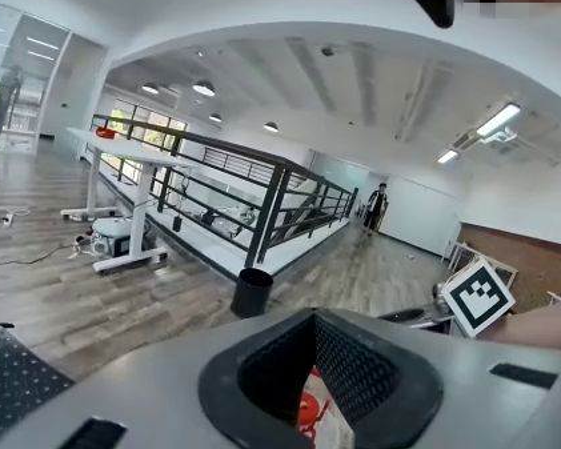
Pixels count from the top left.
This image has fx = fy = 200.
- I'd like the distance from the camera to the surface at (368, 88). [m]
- 3.807 m.
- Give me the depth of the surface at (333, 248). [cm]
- 322.0 cm.
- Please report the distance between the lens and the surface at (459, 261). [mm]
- 4139 mm.
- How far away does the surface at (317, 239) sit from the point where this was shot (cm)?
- 315.1 cm.
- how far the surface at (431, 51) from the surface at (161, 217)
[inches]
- 109.9 in.
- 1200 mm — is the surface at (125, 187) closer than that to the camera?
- No.
